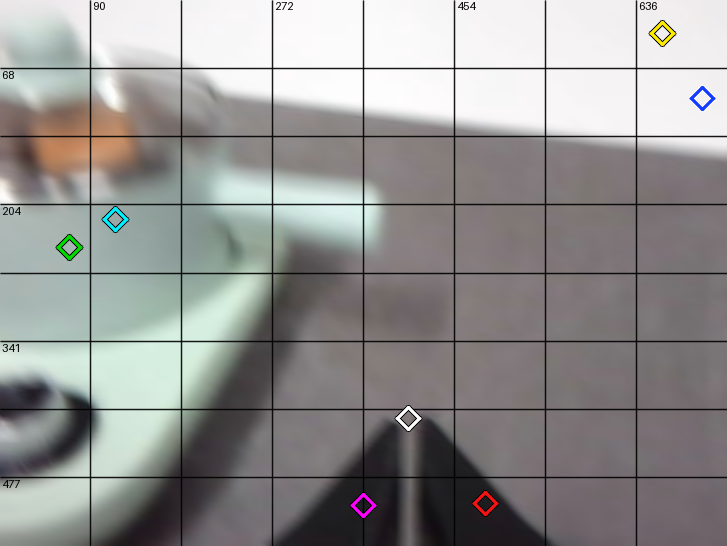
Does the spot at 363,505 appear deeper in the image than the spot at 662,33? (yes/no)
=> No
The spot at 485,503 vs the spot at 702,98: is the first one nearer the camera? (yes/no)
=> Yes
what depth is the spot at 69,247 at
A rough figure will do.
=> 29 cm
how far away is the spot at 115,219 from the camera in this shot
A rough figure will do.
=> 29 cm
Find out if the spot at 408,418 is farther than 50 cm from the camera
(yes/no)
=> No
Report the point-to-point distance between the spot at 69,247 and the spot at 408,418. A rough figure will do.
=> 19 cm
